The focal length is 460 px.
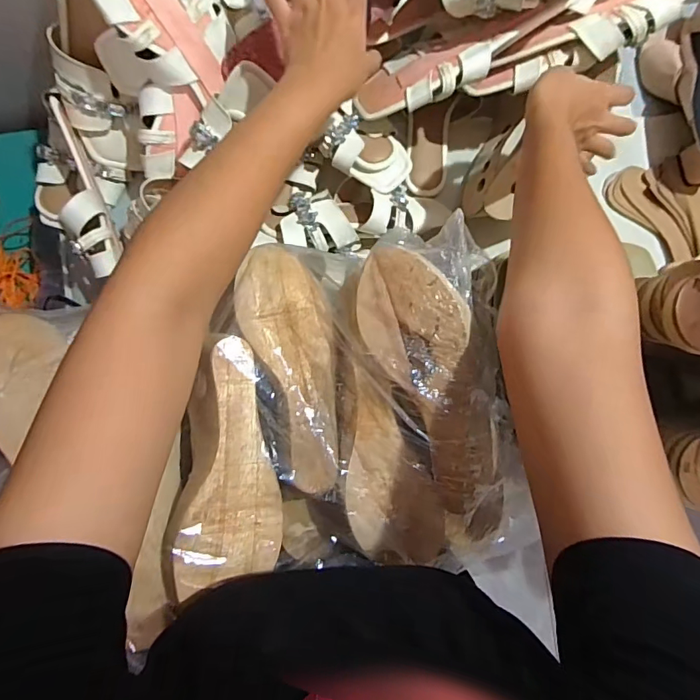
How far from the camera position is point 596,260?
0.946 feet

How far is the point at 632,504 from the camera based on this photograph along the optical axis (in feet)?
0.69

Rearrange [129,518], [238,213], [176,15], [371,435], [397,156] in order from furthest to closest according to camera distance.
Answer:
[397,156], [176,15], [371,435], [238,213], [129,518]

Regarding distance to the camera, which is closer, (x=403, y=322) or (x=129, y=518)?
(x=129, y=518)

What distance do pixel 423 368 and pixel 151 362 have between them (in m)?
0.18

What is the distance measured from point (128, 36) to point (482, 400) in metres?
0.45

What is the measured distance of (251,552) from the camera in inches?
13.02

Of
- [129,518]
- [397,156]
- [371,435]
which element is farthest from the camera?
[397,156]

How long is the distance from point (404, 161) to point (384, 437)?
353mm

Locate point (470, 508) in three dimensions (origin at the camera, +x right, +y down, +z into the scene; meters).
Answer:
(0.089, 0.117, 0.341)

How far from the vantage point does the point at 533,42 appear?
19.26 inches

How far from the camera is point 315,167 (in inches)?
22.89

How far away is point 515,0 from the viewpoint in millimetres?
425

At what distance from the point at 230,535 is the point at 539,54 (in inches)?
21.76

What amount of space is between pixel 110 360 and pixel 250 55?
0.36 metres

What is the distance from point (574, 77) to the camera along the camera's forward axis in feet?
1.38

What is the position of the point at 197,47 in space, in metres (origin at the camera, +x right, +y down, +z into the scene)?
(-0.147, -0.291, 0.442)

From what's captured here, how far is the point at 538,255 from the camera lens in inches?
11.81

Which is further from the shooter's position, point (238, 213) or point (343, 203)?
point (343, 203)

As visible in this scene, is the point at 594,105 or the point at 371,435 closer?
the point at 371,435

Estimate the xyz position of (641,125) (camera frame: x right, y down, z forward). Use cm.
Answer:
(39.7, -30.6, 62.7)

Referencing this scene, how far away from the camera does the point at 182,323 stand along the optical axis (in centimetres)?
27.5

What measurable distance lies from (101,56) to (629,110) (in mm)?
666
